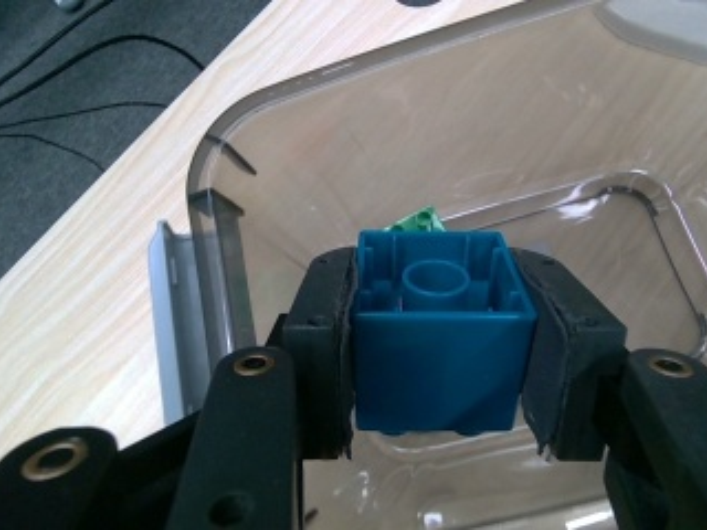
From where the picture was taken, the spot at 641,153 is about 26.5 centimeters away.
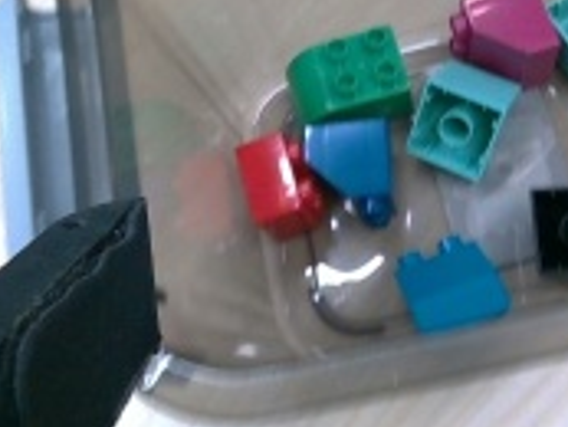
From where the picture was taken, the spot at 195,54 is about 25.9 centimeters away.
